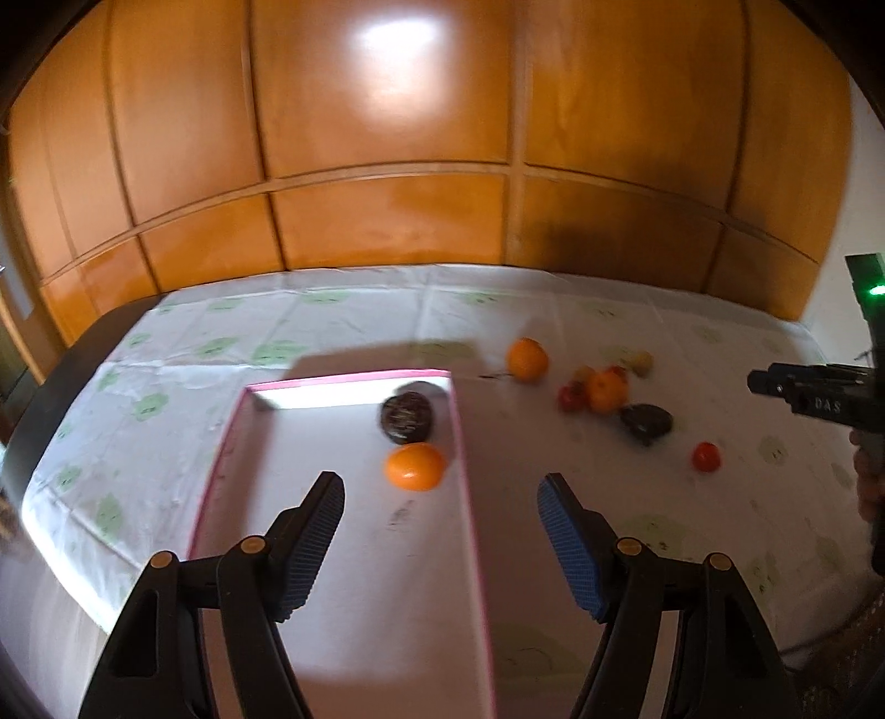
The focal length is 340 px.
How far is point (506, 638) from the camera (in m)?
0.16
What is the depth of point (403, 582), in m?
0.18
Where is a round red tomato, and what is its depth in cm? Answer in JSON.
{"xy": [705, 458], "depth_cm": 22.8}
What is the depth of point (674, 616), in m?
0.15
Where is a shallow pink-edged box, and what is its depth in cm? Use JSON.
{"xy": [388, 637], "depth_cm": 15.8}
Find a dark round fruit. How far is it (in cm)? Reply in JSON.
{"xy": [407, 415], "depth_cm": 25.0}
